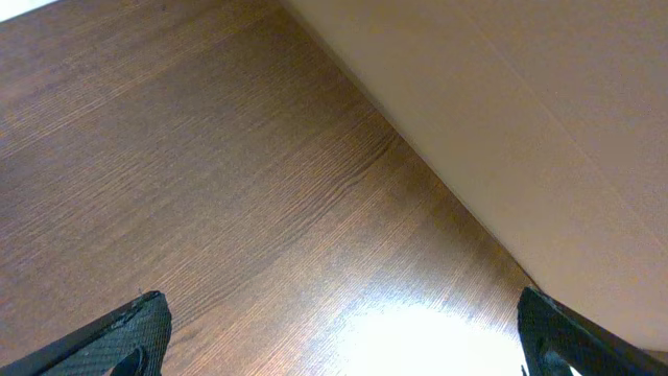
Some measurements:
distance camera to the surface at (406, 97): 48.2 cm
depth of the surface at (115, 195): 38.3 cm
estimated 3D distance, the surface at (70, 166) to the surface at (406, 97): 42.8 cm
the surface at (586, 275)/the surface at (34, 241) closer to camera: the surface at (34, 241)
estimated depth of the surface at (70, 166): 37.8 cm
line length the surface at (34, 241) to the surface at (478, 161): 52.5 cm
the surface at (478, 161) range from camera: 45.4 cm
